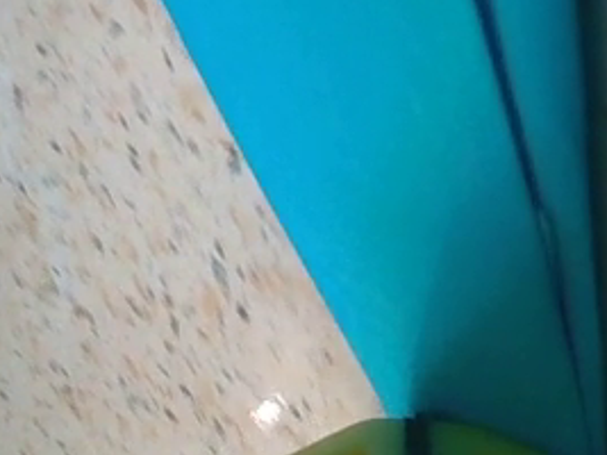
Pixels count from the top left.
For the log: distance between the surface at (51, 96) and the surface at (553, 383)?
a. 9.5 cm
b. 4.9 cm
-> a. 9.5 cm
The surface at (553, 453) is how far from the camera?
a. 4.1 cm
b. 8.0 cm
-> b. 8.0 cm
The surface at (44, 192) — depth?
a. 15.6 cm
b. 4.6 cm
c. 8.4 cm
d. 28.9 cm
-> a. 15.6 cm
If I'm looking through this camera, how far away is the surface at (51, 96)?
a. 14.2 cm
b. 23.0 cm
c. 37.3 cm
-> a. 14.2 cm
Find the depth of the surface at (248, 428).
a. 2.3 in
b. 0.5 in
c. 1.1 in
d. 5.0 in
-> d. 5.0 in
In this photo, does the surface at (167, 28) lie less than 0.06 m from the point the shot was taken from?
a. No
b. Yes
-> a. No
